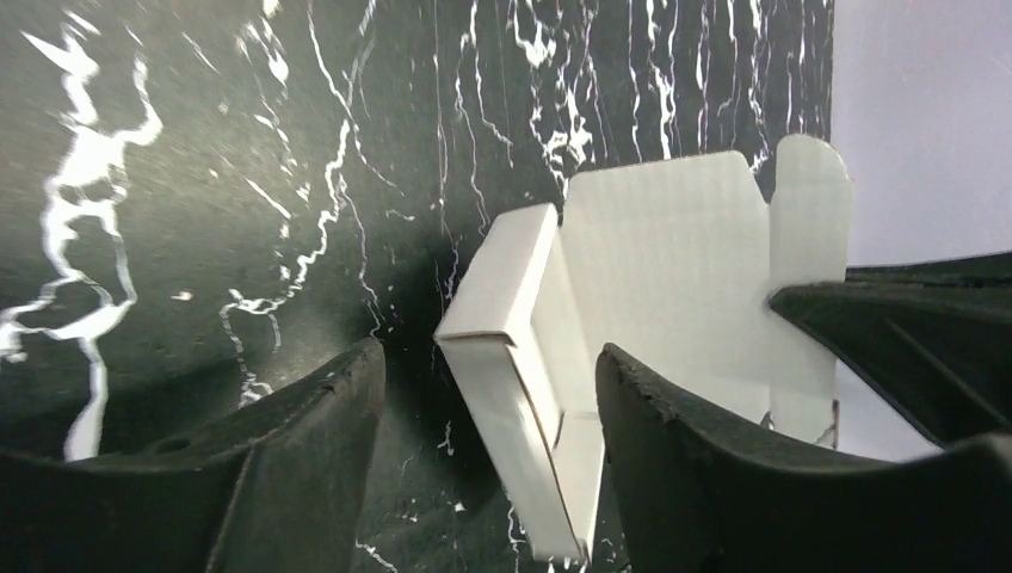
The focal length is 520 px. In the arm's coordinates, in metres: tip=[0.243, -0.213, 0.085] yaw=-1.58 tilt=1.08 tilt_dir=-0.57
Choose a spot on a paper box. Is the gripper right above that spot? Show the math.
Paper box: pixel (662, 263)
Spot straight below the gripper: (454, 347)
Gap right in the image ≈ 0.095 m
Gap up in the image ≈ 0.027 m
Image right, in the arm's axes = (cos(yaw), sin(yaw)) = (cos(-1.58), sin(-1.58)) = (-0.009, -1.000)
Image up, in the arm's axes = (-sin(yaw), cos(yaw)) = (1.000, -0.009)
Move = gap right * image right + gap up * image up = 0.095 * (-0.009, -1.000) + 0.027 * (1.000, -0.009) = (0.026, -0.095) m
Target = tip + move = (0.243, -0.213) + (0.026, -0.095) = (0.269, -0.308) m
Distance to move = sqrt(0.026^2 + (-0.095)^2) = 0.098 m
Lined up (within 0.02 m)? 0.098 >= 0.02, so no
